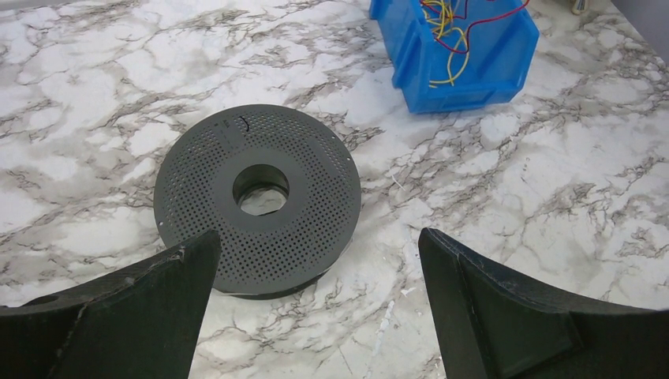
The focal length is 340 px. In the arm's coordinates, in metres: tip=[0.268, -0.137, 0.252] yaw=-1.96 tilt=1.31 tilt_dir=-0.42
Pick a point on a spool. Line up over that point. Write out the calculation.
Spool: pixel (259, 195)
Where the gripper would land: (300, 305)
Error right in the image ≈ -0.051 m
Error up in the image ≈ 0.123 m
Image right, in the arm's axes = (cos(yaw), sin(yaw)) = (cos(-1.96), sin(-1.96)) = (-0.379, -0.925)
Image up, in the arm's axes = (-sin(yaw), cos(yaw)) = (0.925, -0.379)
Move = error right × image right + error up × image up = -0.051 × (-0.379, -0.925) + 0.123 × (0.925, -0.379) = (0.133, 0.001) m
New position = tip + move = (0.268, -0.137) + (0.133, 0.001) = (0.401, -0.136) m
Length of the move = √(0.133² + 0.001²) = 0.133 m
Lined up before the move (within 0.02 m)? 0.133 ≥ 0.02, so no
